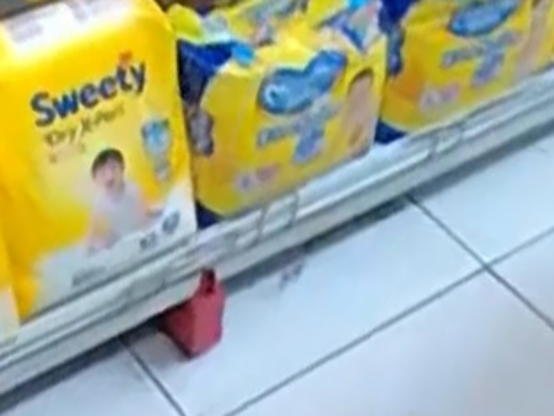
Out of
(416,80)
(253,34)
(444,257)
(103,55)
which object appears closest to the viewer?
(103,55)

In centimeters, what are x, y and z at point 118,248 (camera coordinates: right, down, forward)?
(-13.5, 3.5, 96.0)

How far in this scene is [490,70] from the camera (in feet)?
4.154

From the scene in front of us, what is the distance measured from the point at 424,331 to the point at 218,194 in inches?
16.27

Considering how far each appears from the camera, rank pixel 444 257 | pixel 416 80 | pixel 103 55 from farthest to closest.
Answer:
pixel 444 257 > pixel 416 80 > pixel 103 55

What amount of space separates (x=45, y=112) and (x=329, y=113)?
284 millimetres

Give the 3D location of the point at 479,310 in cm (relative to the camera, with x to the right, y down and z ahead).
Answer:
(23.4, 11.9, 130.8)

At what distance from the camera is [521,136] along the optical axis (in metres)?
1.335

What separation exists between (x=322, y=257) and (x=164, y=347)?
0.256 meters

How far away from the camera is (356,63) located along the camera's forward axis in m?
1.015

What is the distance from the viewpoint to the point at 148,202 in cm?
97.3

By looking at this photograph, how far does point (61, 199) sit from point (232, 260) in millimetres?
225

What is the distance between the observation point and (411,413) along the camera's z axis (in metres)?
1.383

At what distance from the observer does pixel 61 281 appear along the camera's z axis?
959 mm

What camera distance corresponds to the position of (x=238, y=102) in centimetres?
97.5

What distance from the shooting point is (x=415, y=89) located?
1144 mm

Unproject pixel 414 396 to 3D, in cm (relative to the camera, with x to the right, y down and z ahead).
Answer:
(16.7, 23.0, 137.6)

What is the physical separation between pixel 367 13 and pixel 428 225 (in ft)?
1.160

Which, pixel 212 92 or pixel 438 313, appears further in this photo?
pixel 438 313

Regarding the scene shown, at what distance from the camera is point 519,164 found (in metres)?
1.363

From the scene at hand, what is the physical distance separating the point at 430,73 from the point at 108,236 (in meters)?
0.377

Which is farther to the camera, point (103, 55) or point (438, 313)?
point (438, 313)
